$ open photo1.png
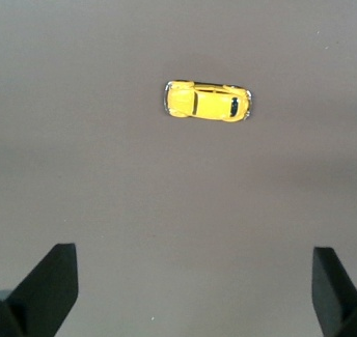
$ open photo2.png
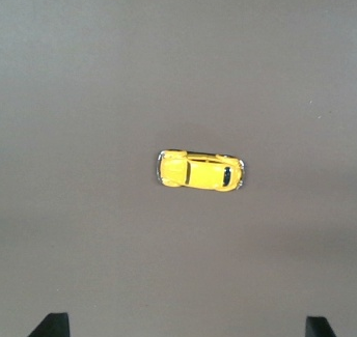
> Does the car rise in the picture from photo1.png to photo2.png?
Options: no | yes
no
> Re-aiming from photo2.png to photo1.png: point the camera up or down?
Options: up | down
down
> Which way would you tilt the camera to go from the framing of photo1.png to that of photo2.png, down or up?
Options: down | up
up
